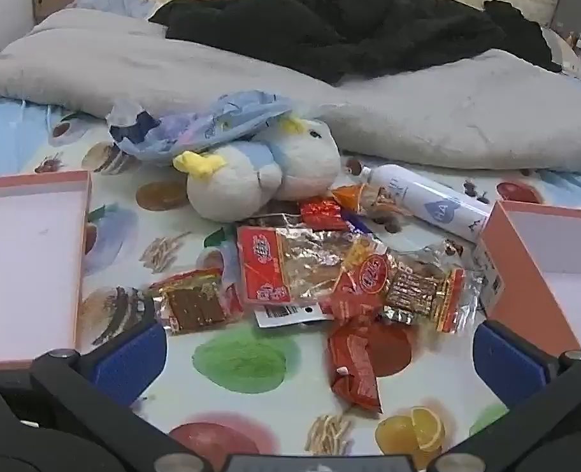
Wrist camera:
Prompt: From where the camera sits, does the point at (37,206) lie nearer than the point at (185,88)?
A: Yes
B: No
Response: A: Yes

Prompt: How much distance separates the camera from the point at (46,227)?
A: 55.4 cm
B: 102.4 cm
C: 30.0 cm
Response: A: 55.4 cm

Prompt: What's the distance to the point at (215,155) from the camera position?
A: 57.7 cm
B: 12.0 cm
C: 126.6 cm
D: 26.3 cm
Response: A: 57.7 cm

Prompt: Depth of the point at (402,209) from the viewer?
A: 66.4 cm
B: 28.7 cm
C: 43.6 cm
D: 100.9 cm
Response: A: 66.4 cm

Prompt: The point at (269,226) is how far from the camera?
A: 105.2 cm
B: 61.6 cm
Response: B: 61.6 cm

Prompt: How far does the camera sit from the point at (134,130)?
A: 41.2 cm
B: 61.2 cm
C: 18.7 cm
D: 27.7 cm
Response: B: 61.2 cm

